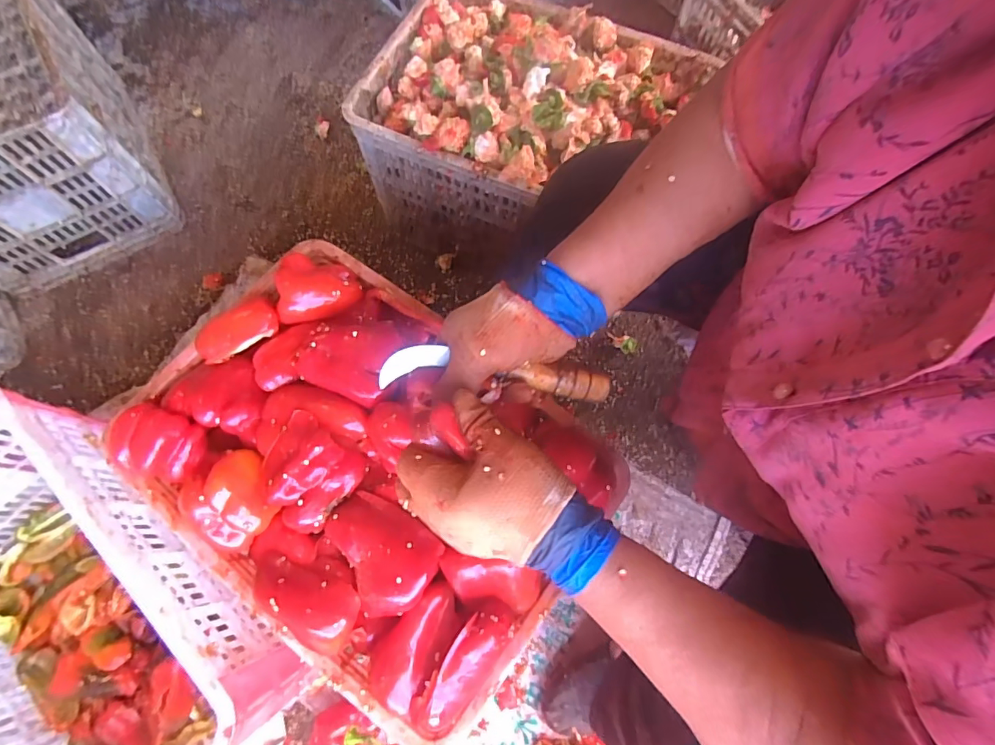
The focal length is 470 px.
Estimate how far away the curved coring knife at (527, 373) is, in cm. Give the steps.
Edges: (382, 364), (611, 381)
Real size across the line of sight ≈ 18.2 cm
Size in the image = √((611 - 382)² + (381 - 364)²) = 230 px
Depth = focal length × real size / size in the image = 470 × 18.2 / 230 = 37.2 cm
